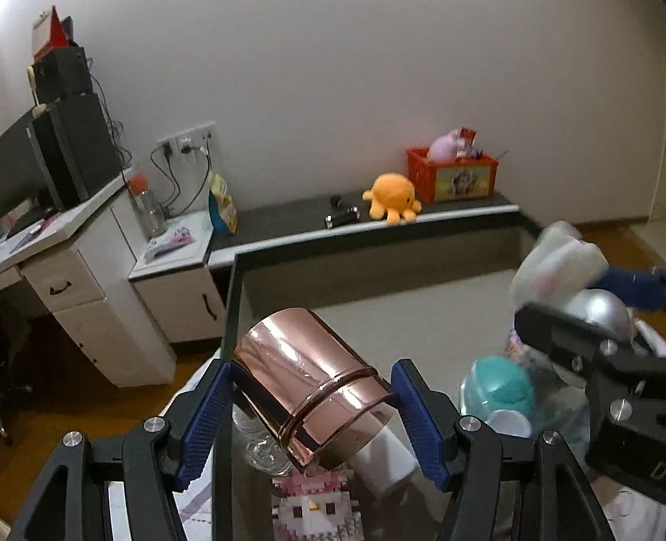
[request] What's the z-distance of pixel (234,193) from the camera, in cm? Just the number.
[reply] 113.7
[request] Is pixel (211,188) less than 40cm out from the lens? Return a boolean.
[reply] False
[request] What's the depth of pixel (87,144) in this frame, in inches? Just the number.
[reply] 27.2
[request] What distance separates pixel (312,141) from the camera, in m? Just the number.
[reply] 1.070
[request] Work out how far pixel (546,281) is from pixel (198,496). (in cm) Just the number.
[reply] 21.5
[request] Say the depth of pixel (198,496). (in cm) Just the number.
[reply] 13.0
